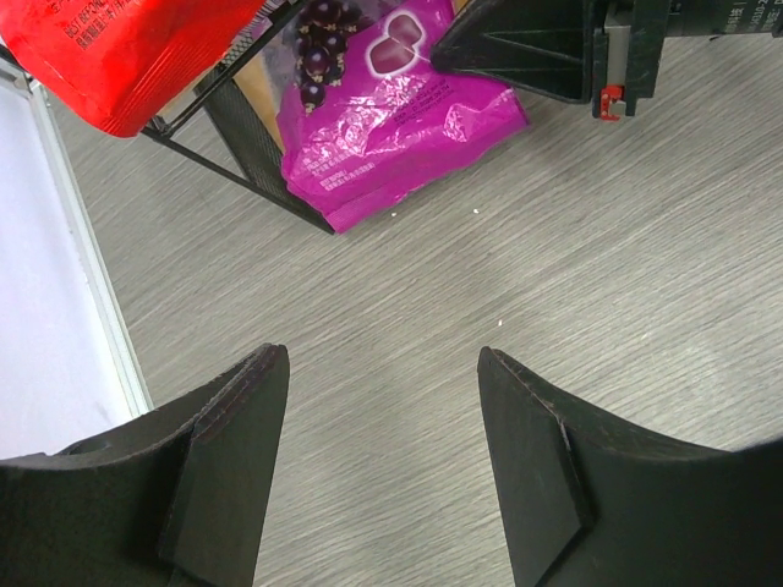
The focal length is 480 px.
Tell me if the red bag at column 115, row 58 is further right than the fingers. No.
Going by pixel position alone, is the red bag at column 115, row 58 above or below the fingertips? Above.
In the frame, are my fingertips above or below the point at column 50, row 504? Above.
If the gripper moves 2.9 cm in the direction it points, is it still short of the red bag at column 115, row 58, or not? Yes.
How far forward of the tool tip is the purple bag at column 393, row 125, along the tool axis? Roughly 14.6 cm.
